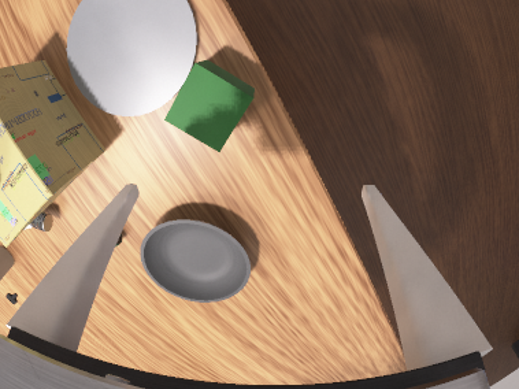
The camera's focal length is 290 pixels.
> Tell me whether the jaws would still fall short of the box @ (25, 141) once pushed 3 cm along their axis.
No
> Lateral offset, tool tip to the coaster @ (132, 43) in centimeters?
Left: 8.0 cm
> Distance of pixel (141, 66) from the gripper fingertips in centimeters?
11.6 cm
> What is the depth gap between the gripper fingertips and the cube @ (210, 104), along the approach direction only in centimeters?
5.2 cm
> Is the gap between the fingertips and the bowl @ (195, 260) smaller than 8 cm?
No
> So is the cube @ (210, 104) left of the fingers, or right of them?
Left
